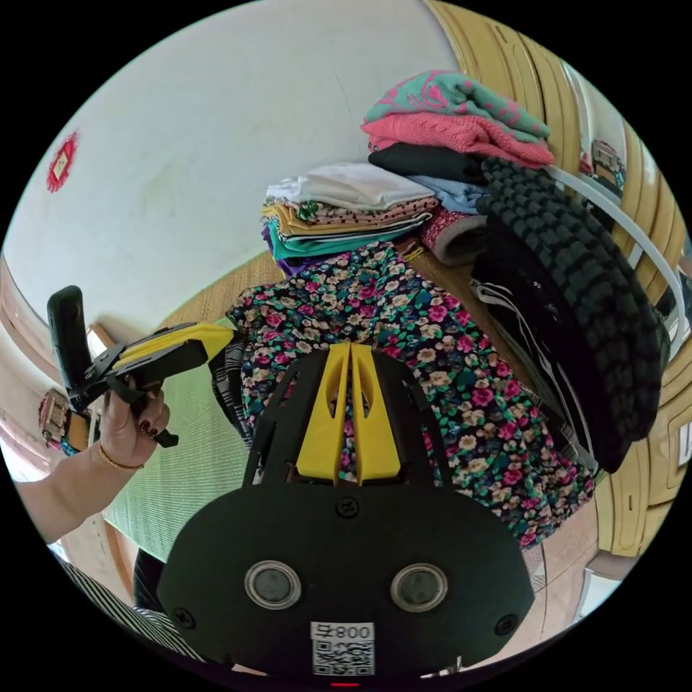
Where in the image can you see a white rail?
[634, 231]

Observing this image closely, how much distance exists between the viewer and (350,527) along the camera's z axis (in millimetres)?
40

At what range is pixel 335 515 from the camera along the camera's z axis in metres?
0.043

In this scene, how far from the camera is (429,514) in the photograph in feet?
0.138

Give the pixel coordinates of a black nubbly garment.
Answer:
(577,288)
